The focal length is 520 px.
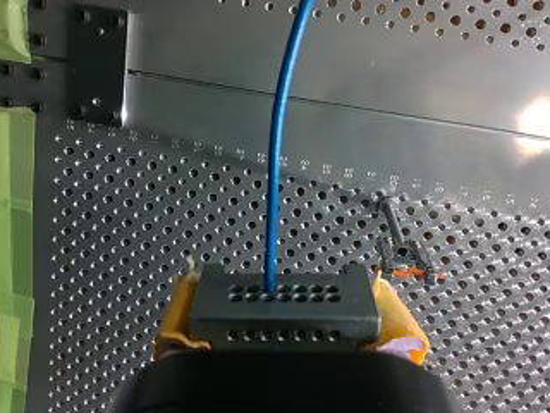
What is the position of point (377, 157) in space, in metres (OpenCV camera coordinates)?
(0.090, -0.043, 0.454)

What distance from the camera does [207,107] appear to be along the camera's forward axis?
46.2 centimetres

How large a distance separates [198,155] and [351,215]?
150mm

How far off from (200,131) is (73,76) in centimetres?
12.2

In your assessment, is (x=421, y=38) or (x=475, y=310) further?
(x=475, y=310)

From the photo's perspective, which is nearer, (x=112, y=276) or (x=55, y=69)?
(x=55, y=69)

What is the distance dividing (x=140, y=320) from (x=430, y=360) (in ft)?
0.955

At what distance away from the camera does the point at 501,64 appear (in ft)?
1.388

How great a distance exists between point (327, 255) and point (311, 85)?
0.508 ft

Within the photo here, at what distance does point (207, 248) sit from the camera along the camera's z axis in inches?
19.51

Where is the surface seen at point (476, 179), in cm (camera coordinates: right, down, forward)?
(17.5, -2.3, 44.9)

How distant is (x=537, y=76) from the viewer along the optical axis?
42.2cm

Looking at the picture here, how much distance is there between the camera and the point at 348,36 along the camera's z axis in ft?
1.418

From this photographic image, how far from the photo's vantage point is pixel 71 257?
20.33 inches

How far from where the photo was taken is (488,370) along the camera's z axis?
0.492 metres

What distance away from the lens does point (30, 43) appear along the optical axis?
46.7 centimetres

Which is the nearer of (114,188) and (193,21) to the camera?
(193,21)

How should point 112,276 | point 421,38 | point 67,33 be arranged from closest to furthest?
point 421,38 → point 67,33 → point 112,276

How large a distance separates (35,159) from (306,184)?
258 mm

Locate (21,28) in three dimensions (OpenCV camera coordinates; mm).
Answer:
(-223, -156, 463)

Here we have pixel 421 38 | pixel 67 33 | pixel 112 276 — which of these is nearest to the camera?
pixel 421 38

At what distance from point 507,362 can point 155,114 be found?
401 millimetres

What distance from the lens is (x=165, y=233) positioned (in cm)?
49.8
